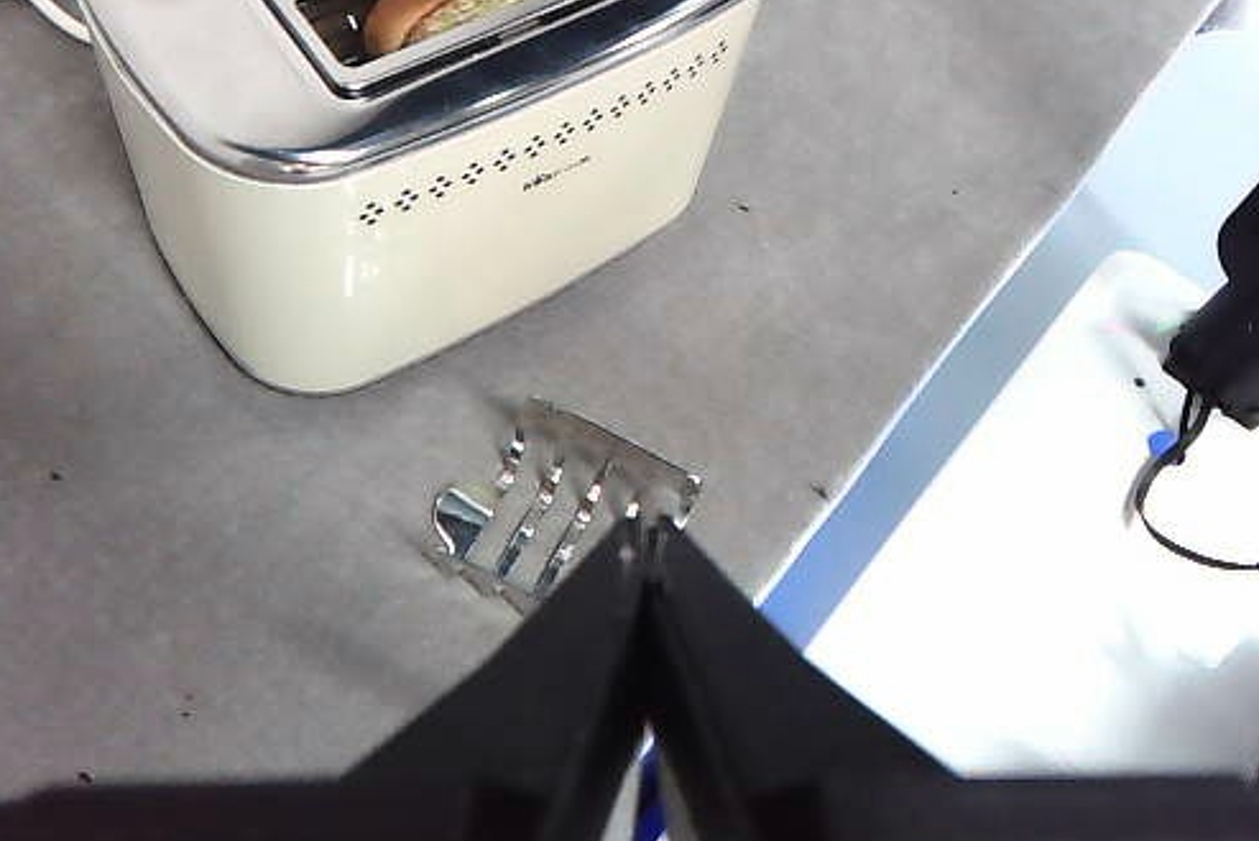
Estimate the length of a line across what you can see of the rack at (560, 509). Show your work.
Real span ≈ 9.0 cm
Edges: (508, 604), (602, 429)
Span in pixels = √((602 - 508)² + (604 - 429)²) = 199 px
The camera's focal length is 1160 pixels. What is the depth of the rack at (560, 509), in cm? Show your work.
Depth = focal length · real span / span in pixels = 1160 · 9.0 / 199 = 52.5 cm
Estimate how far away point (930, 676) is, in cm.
51.1
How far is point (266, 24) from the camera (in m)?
0.380
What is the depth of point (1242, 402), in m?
0.580
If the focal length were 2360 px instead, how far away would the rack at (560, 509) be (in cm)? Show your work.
Depth = focal length · real span / span in pixels = 2360 · 9.0 / 199 = 106.7 cm
